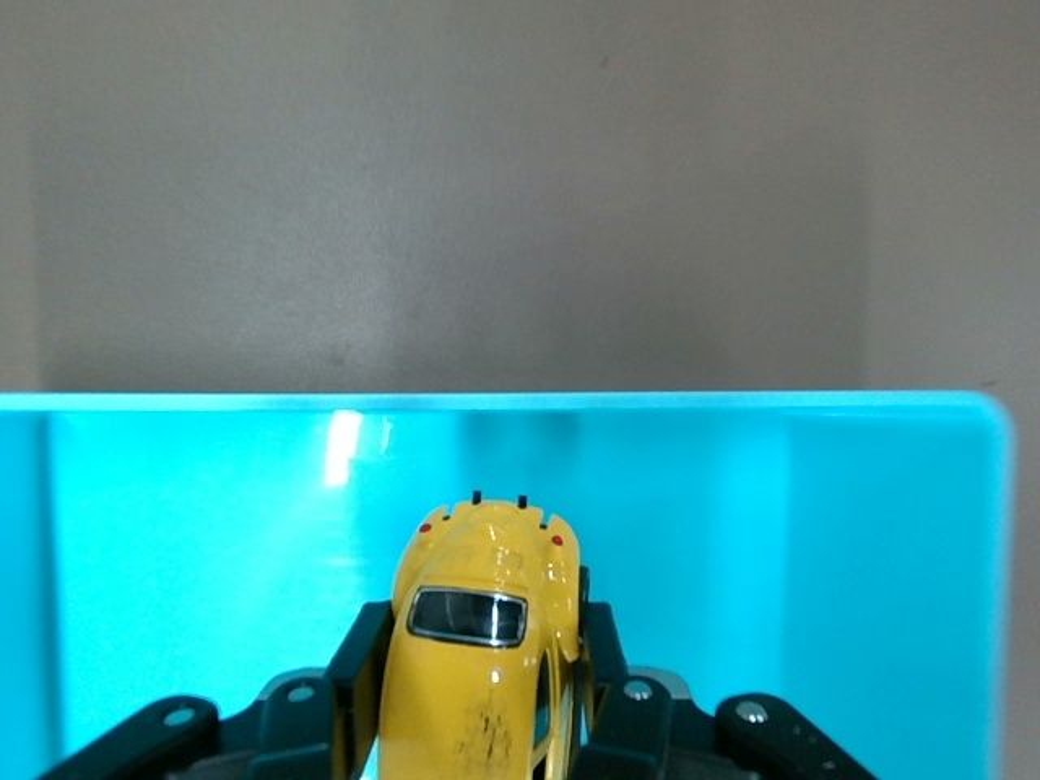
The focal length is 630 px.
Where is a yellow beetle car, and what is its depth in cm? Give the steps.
Location: (486, 642)
Edges: (393, 635), (578, 640)
Span in the image = √((578 − 393)² + (640 − 635)²) = 185 px
Real span ≈ 4.1 cm
Distance from the camera = focal length × real span / span in the image = 630 × 4.1 / 185 = 14.0 cm
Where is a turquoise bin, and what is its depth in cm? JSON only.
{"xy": [195, 537], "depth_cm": 23.9}
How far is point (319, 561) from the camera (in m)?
0.24
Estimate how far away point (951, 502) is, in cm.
19.4
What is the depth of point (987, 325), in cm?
27.8
